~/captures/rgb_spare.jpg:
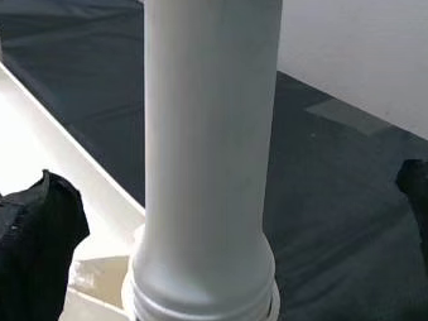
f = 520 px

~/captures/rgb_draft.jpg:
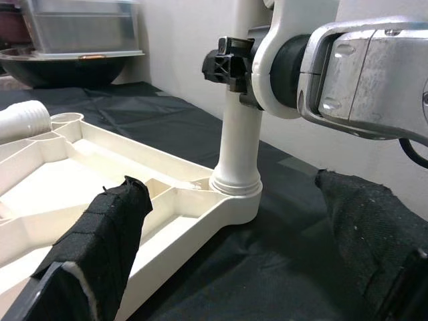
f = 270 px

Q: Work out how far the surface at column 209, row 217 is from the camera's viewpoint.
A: around 256mm
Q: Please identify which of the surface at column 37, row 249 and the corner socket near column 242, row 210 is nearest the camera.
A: the surface at column 37, row 249
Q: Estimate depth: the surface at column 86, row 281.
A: around 62mm
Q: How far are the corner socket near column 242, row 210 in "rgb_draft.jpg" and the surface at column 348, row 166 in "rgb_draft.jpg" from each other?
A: around 191mm
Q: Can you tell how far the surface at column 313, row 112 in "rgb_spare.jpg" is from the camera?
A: around 400mm
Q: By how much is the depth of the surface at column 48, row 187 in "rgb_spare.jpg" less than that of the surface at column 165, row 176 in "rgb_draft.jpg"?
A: 270mm
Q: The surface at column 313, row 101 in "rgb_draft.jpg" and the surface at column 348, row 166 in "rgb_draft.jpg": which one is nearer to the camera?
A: the surface at column 313, row 101 in "rgb_draft.jpg"
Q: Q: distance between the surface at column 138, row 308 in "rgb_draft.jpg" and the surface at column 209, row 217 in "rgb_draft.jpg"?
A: around 93mm
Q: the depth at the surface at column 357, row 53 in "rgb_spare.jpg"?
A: around 438mm
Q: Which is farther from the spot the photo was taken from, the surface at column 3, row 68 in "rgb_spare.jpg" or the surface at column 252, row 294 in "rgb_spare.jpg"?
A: the surface at column 3, row 68 in "rgb_spare.jpg"
